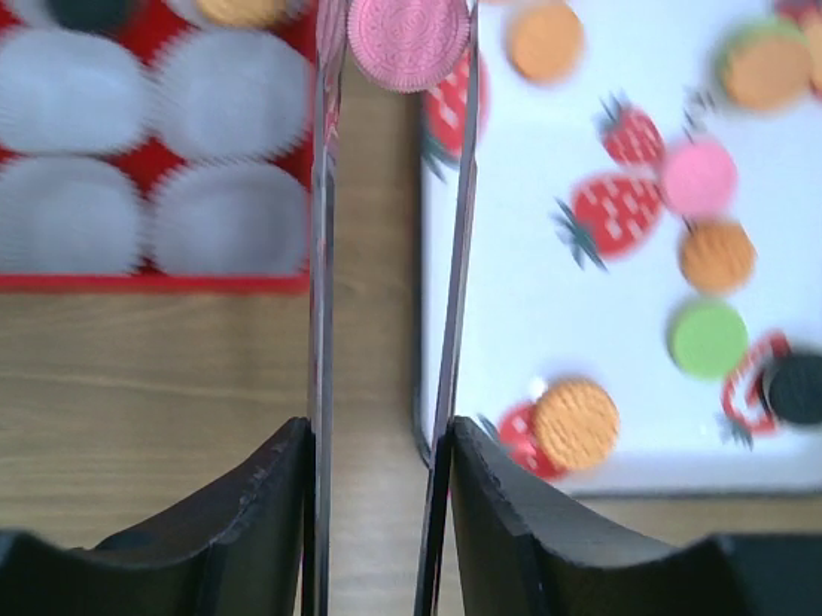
(1) Tell me the name of whichever is farther from the gripper's fingertips, the orange round cookie at x=575, y=417 or the green cookie at x=706, y=335.
Solution: green cookie
(2) From the green cookie at x=706, y=335 to the tray at x=545, y=320: what is the 3D move in camera-relative left/right, up/down and forward/back? [millimetres] Count right and up and forward as positive.
Solution: [-93, 8, -4]
